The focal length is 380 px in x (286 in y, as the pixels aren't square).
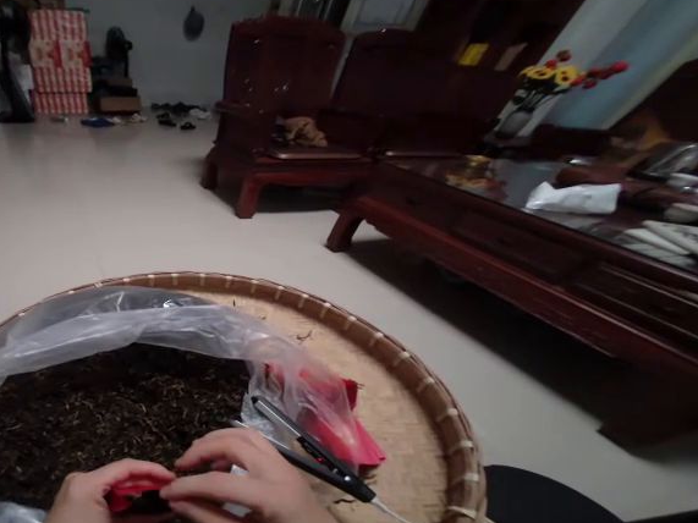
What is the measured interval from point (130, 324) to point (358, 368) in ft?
1.357

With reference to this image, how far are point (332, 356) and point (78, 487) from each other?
0.513 m

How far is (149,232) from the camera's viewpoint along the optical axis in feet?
5.622

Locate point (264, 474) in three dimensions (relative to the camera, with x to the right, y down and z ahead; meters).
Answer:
(-0.045, 0.182, 0.232)

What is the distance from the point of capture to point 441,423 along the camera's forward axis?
583 mm

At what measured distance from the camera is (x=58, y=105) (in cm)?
369.2

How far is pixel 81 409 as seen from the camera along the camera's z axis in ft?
1.145

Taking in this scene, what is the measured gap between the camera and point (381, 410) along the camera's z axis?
0.606m

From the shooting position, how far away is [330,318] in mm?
727

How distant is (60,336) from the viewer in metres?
0.314

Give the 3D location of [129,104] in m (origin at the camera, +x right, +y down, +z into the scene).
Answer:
(-2.366, -2.464, 4.149)

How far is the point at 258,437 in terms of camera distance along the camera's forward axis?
0.864 ft

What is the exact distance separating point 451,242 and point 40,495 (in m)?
1.498

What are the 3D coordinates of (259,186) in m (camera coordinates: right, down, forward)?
(-0.429, -0.515, 2.038)

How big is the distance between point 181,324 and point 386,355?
35.7 cm

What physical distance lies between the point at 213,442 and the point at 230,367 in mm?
220

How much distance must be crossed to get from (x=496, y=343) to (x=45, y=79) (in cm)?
493.3

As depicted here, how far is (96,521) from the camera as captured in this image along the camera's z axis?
0.206m
